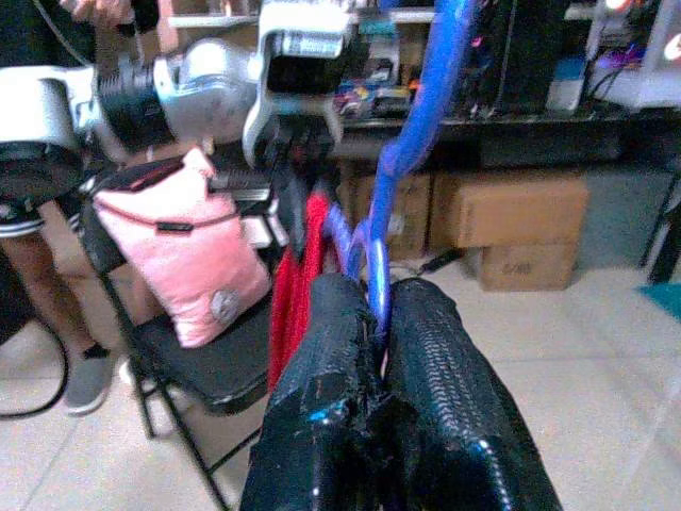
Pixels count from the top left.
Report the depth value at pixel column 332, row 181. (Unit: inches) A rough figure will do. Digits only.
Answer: 11
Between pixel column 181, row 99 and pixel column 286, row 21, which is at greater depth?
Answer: pixel column 181, row 99
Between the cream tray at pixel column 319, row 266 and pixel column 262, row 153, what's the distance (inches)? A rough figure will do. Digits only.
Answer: no cream tray in this image
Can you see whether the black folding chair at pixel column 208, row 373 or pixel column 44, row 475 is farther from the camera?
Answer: pixel column 44, row 475
